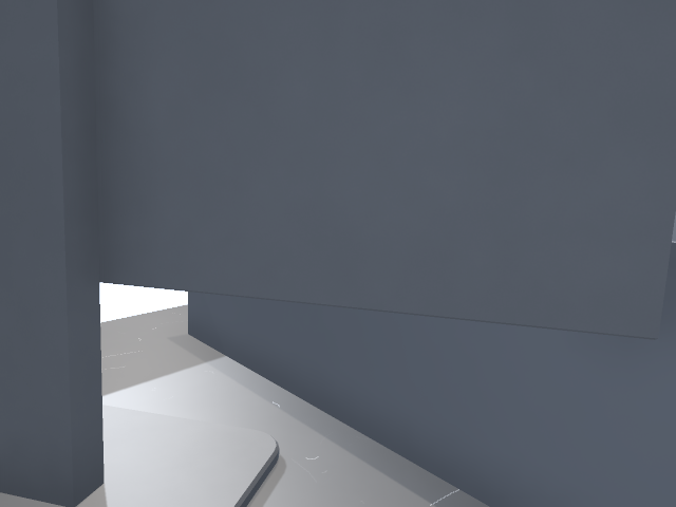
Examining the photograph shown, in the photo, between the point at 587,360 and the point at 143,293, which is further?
the point at 143,293

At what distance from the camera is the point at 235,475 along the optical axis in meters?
0.326

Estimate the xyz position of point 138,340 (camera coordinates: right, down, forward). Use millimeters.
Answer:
(-221, 97, 598)

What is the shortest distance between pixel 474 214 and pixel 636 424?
0.128 m

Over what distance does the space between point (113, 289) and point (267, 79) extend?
0.701 metres

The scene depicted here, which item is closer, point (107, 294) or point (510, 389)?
point (510, 389)

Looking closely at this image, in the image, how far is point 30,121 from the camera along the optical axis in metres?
0.263

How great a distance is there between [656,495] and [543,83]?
19.7 centimetres

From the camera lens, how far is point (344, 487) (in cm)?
33.6

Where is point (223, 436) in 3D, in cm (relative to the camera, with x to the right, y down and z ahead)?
(-7.9, 12.7, 37.3)

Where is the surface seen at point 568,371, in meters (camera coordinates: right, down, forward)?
(0.120, 0.061, 0.280)

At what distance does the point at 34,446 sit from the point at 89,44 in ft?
0.701

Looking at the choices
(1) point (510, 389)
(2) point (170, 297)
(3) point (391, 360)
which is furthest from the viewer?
(2) point (170, 297)

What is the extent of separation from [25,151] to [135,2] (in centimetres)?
9.2

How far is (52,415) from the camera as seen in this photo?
11.17 inches

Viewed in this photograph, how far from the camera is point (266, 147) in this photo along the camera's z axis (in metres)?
0.263

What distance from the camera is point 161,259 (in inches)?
11.24

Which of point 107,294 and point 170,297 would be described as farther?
point 170,297

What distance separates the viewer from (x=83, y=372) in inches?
11.35

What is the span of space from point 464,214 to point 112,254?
7.36 inches

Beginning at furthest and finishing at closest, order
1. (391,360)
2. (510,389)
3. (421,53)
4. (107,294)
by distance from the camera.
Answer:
(107,294) → (391,360) → (510,389) → (421,53)

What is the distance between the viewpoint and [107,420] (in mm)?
388

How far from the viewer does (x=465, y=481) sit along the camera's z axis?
33.6cm
